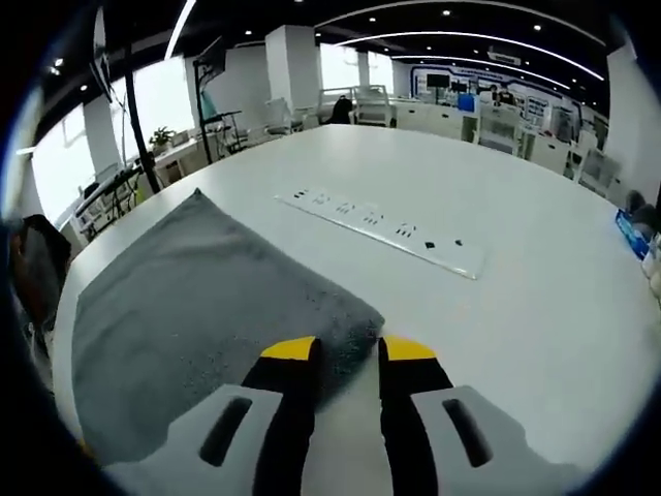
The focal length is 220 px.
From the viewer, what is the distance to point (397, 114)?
2.21 m

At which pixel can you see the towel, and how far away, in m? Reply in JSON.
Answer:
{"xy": [196, 299], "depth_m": 0.170}

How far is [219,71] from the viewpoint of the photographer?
3.548 ft

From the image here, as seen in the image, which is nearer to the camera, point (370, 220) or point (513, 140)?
point (370, 220)

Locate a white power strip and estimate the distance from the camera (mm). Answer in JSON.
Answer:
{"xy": [381, 234], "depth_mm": 229}

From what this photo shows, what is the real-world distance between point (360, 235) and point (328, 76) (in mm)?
5677

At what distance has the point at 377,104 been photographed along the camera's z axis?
2232 mm

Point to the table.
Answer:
(536, 311)

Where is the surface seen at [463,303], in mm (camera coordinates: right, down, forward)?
(96, 50, 150)

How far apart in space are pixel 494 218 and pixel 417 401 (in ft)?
0.88

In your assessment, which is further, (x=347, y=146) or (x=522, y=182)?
(x=347, y=146)

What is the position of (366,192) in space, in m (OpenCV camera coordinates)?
(0.034, -0.069, 0.308)

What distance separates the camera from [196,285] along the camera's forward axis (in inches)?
7.20

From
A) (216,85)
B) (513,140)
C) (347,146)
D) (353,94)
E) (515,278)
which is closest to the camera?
(515,278)

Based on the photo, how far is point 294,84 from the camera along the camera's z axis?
328.9 cm

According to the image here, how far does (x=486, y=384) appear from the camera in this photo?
3.74 inches

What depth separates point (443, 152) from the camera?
473 millimetres

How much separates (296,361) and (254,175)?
1.411 feet

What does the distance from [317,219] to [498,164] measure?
0.47 m

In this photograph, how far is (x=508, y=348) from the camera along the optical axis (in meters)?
0.11
